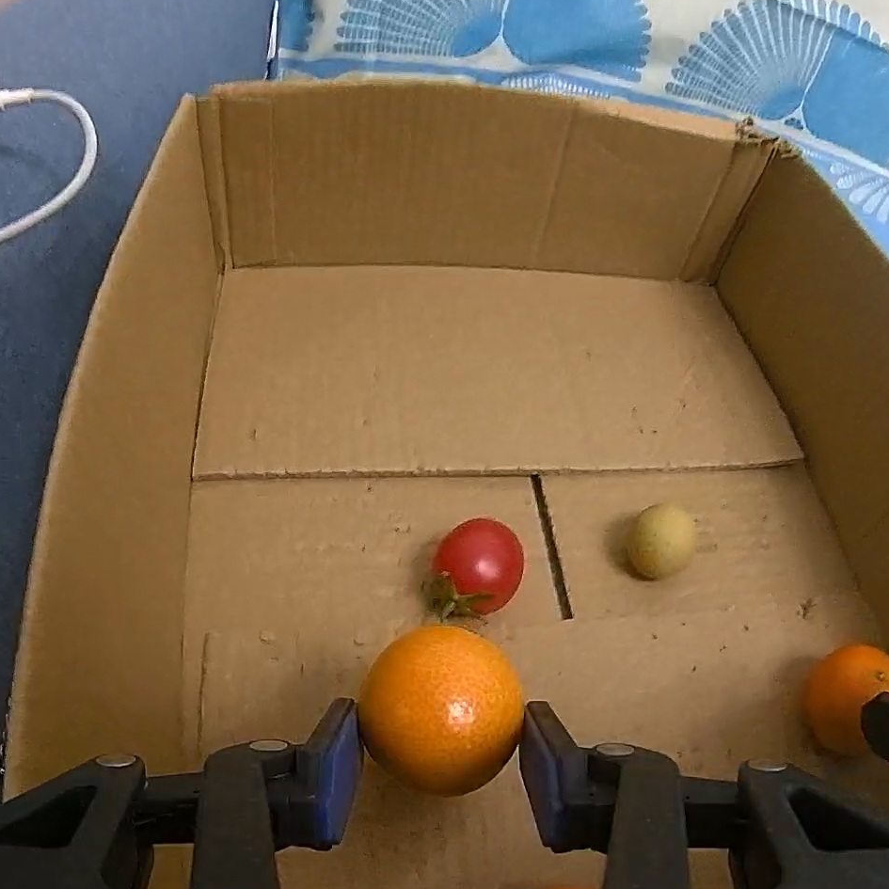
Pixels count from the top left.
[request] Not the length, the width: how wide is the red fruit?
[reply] A grasp on the red fruit requires a jaw opening of about 3.1 centimeters.
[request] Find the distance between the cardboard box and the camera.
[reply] The depth of the cardboard box is 31.4 centimeters.
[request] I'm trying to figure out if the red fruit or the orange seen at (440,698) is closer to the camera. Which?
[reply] In the depth comparison of the red fruit and the orange seen at (440,698), the closer one is the orange.
